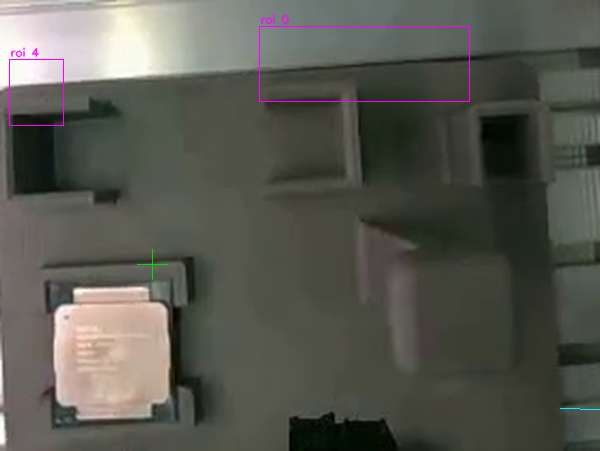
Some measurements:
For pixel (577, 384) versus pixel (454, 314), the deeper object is pixel (577, 384).
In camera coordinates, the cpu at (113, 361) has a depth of 32 centimetres.
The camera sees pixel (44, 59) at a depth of 33 centimetres.
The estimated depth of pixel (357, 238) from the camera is 34 centimetres.
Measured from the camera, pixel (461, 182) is 32 centimetres away.
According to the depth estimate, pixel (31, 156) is 31 centimetres from the camera.
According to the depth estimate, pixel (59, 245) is 33 centimetres from the camera.
